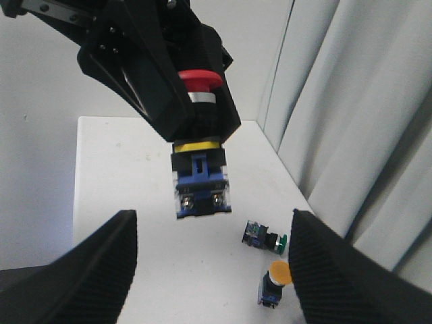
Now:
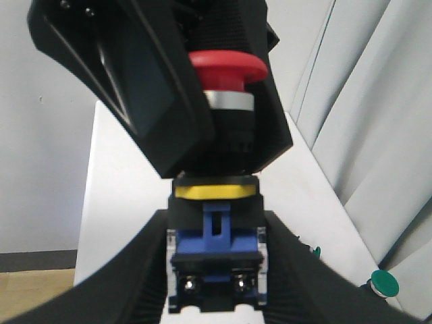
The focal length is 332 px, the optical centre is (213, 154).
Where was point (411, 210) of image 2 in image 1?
[359, 196]
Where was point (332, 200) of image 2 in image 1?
[296, 194]
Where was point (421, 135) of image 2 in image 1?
[361, 131]
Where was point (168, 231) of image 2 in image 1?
moved
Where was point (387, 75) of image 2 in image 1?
[333, 84]
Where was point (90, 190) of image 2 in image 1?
[78, 197]
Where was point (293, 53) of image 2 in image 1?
[257, 68]
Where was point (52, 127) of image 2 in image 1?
[37, 143]
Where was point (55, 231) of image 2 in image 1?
[38, 246]
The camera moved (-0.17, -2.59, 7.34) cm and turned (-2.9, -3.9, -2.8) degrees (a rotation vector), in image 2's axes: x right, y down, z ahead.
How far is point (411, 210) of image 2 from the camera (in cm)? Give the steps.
Match in image 1: (359, 196)
Lens distortion: small
With the camera's turn undone = (359, 196) rotated by (2.9, 3.9, 2.8) degrees = (384, 188)
Disparity in x = 384 - 411 = -27 px
Pixels from centre = 384 - 213 = 171 px
Depth = (focal length * move right - pixels from centre * move ahead) / disparity = (332 * (-0.17) - 171 * 7.34) / (-27) = (-56.44 - 1255.14) / (-27) = -1311.58 / (-27) = 48.6 cm
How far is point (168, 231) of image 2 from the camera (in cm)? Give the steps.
Match in image 1: it moved, so can't triangulate
Depth ~ 9.2 cm
